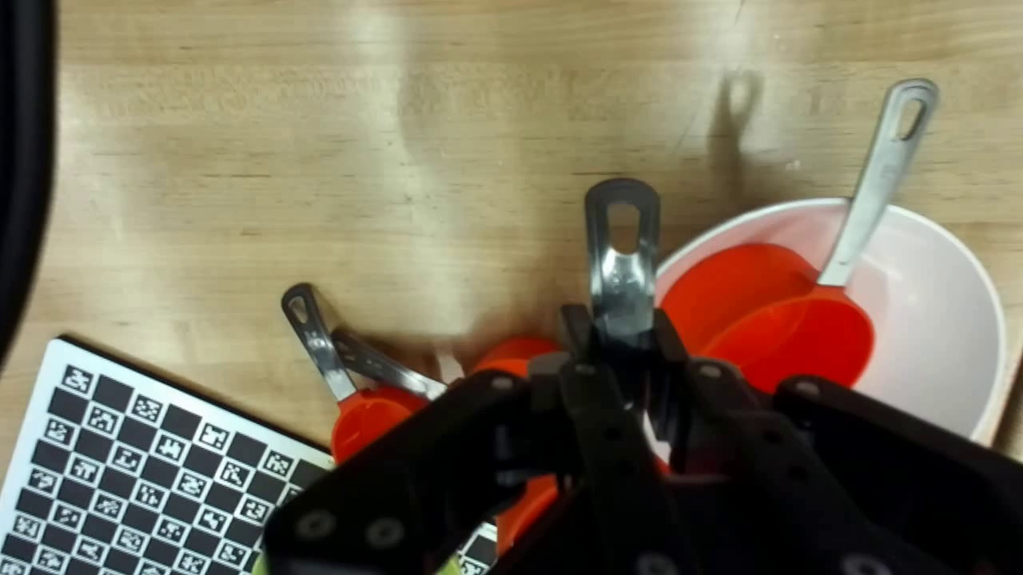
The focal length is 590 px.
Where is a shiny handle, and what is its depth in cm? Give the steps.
Location: (300, 306)
Edge pixels: (292, 287), (342, 401)
Size in the image = √((342 − 292)² + (401 − 287)²) = 124 px
True size ≈ 6.7 cm
Distance from the camera = focal length × true size / size in the image = 590 × 6.7 / 124 = 31.9 cm
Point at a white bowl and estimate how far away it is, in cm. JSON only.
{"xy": [921, 288], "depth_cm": 26.3}
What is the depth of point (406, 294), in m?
0.317
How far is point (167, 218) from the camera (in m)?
0.301
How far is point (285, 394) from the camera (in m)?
0.339
